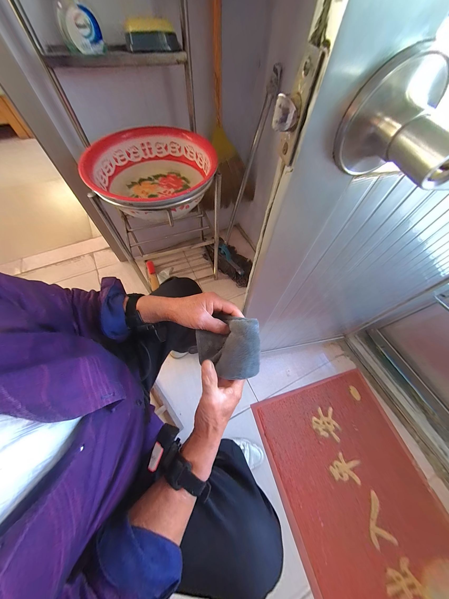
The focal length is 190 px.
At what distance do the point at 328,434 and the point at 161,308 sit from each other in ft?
2.83

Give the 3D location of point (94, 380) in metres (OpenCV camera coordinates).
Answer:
(-0.161, 0.100, 0.236)

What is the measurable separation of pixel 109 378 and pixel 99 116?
0.87 metres

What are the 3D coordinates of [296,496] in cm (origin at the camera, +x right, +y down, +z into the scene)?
(25.7, 70.3, 67.9)

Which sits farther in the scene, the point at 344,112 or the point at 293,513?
the point at 293,513

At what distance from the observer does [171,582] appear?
22.5 cm

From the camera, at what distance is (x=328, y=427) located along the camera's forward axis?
2.559 feet

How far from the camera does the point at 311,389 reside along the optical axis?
844 mm

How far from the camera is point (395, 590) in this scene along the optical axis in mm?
583

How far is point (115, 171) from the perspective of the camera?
0.65 m

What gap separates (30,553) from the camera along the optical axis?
148 millimetres

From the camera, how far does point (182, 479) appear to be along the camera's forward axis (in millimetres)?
280

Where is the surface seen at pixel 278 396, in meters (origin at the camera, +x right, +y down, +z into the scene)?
(0.239, 0.427, 0.834)

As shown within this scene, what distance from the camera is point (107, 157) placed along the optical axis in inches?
23.96

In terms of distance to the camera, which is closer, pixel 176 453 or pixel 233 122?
pixel 176 453

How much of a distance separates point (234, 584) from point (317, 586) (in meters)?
0.60

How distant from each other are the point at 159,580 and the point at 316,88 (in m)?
0.49

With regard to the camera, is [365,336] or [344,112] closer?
[344,112]

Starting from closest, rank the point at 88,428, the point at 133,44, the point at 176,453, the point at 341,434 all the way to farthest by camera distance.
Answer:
the point at 88,428 < the point at 176,453 < the point at 133,44 < the point at 341,434

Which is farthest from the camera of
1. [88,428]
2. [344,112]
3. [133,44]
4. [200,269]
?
[200,269]

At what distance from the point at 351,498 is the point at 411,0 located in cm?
110.1

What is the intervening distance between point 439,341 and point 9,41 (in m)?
1.53

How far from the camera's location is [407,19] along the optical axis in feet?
0.31
